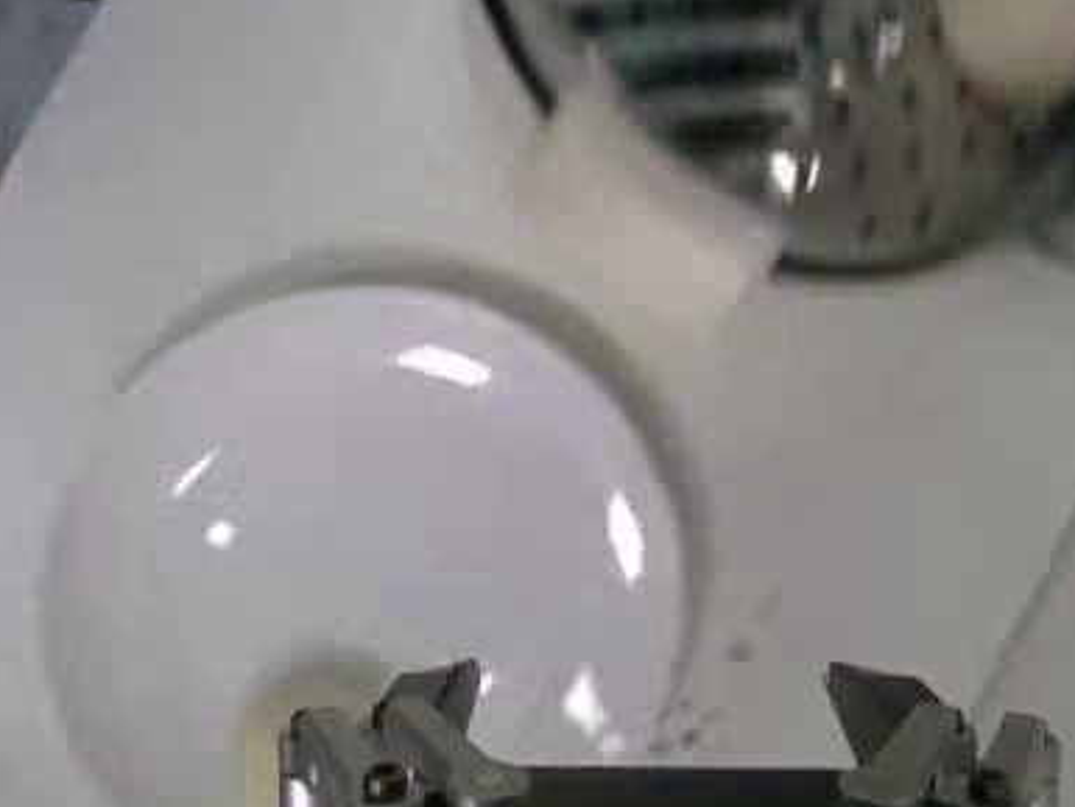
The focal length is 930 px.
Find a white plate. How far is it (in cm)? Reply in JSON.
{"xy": [369, 501], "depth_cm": 47.0}
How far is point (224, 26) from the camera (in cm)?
44.9
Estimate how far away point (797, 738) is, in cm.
52.8
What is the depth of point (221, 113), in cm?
45.1
